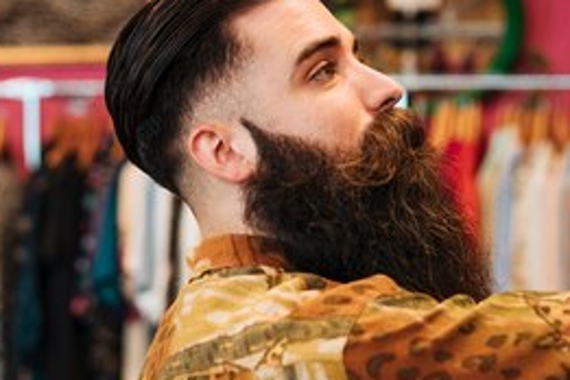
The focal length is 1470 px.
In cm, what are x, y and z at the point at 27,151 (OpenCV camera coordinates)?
(-80, -12, 459)

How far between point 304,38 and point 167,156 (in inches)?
8.7

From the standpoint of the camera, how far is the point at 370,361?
1445 millimetres

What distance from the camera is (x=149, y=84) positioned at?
173 cm

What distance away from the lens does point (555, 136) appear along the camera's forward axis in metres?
3.95

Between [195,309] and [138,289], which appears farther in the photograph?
[138,289]

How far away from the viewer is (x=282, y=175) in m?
1.68

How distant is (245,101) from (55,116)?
292 cm

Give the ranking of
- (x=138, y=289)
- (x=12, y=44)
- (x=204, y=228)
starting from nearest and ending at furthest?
(x=204, y=228), (x=138, y=289), (x=12, y=44)

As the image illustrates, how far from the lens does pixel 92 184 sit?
161 inches

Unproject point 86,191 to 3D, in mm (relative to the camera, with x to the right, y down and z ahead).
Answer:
(-553, 3, 4106)

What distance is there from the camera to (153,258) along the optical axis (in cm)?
392

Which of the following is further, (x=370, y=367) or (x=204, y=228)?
(x=204, y=228)

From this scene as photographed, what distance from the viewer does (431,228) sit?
1742 millimetres

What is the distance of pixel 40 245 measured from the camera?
4104mm

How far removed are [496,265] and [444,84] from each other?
619 millimetres

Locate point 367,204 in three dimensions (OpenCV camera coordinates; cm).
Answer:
(9, 2, 168)

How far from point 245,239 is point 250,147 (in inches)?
4.2

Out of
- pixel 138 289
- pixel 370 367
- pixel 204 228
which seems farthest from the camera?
pixel 138 289

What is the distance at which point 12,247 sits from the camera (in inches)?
167

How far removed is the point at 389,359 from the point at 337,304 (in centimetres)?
10

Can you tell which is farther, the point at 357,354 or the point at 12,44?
the point at 12,44

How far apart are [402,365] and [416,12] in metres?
2.90
